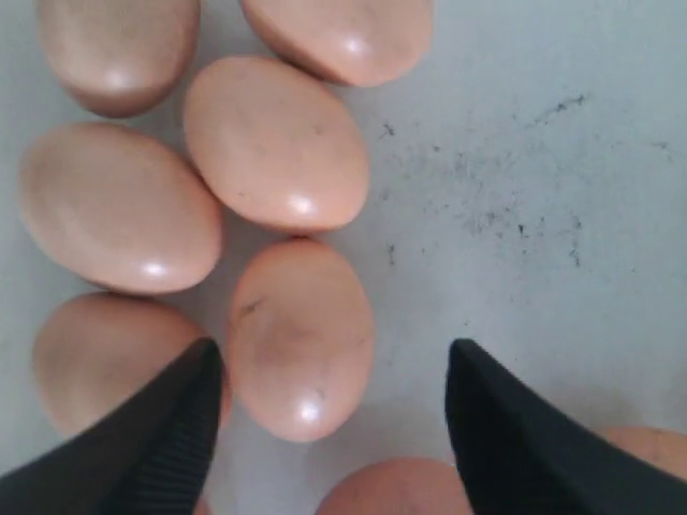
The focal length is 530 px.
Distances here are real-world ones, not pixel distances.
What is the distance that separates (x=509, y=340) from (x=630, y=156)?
7.7 cm

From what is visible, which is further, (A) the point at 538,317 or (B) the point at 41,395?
(A) the point at 538,317

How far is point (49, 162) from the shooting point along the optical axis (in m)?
0.13

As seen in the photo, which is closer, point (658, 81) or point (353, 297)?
point (353, 297)

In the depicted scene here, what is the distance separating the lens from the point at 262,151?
0.14 meters

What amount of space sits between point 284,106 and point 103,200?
0.05m

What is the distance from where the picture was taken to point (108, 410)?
13.4 cm

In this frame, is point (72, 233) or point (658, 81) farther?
point (658, 81)

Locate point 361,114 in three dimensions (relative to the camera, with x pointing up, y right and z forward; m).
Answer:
(0.041, 0.007, 0.178)

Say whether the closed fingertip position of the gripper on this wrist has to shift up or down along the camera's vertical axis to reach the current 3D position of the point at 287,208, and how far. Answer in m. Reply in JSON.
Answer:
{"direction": "up", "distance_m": 0.039}

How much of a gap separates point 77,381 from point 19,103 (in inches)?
3.53

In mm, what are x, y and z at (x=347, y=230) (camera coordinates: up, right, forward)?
(2, 2, 179)

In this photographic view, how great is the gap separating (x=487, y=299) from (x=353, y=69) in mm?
92

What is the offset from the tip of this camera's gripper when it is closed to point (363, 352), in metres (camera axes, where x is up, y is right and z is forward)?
(-0.001, 0.007, 0.026)

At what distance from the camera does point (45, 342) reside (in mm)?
139

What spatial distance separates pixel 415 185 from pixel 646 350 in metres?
0.10

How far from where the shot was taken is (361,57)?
142mm

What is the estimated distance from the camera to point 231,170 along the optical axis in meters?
0.14

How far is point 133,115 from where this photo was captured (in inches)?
5.97

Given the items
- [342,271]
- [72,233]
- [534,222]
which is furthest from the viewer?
[534,222]

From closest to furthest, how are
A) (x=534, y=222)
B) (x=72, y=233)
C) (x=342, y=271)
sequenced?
1. (x=72, y=233)
2. (x=342, y=271)
3. (x=534, y=222)

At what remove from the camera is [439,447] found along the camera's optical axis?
18.6 centimetres

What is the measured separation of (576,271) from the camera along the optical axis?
0.611ft

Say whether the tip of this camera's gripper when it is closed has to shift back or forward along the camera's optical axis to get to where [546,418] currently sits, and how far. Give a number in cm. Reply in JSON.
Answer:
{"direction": "back", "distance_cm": 3.4}

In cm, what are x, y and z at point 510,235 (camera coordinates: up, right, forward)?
(0.0, 5.8, 18.3)

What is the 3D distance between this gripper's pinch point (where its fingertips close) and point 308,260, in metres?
0.04
